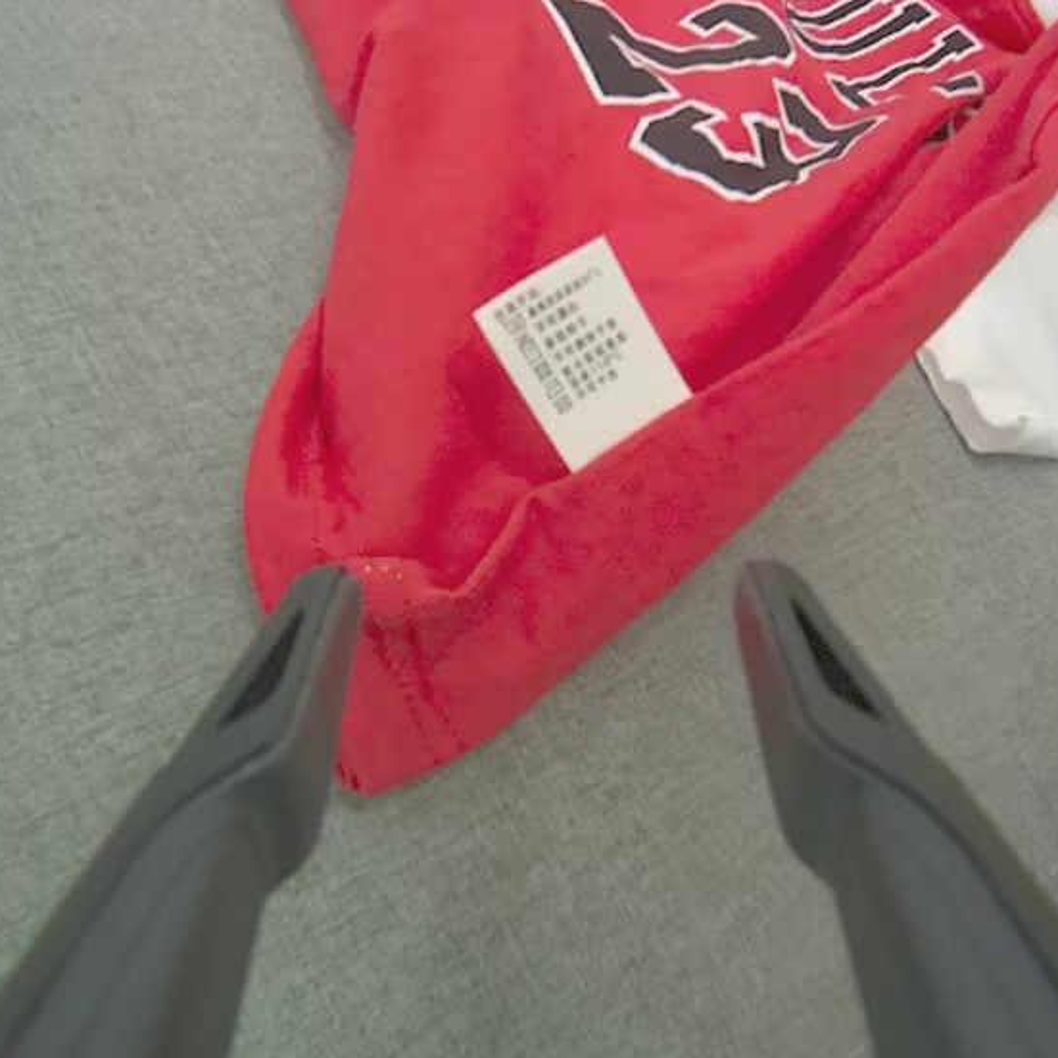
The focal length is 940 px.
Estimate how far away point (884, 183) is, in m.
0.234
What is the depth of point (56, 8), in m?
0.244
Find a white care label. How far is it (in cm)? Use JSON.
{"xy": [565, 325], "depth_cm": 15.7}
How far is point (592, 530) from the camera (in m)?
0.153
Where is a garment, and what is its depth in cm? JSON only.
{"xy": [726, 108], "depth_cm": 24.9}
